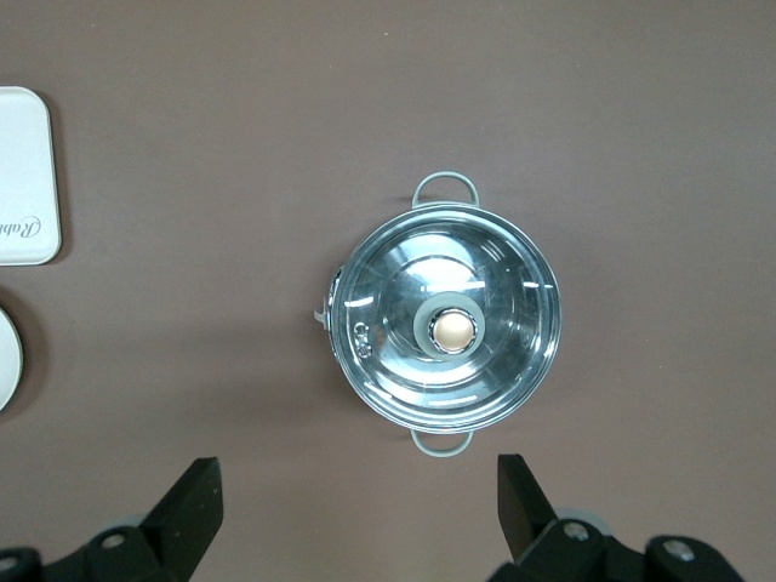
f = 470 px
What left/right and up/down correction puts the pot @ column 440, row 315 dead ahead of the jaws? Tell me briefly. Slide 0.061 m to the right and 0.005 m up.
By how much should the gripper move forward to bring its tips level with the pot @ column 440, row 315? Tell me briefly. Looks like 0.285 m.
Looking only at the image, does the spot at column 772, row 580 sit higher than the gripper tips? No.
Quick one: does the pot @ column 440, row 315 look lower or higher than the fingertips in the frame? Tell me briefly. The pot @ column 440, row 315 is higher in the frame.
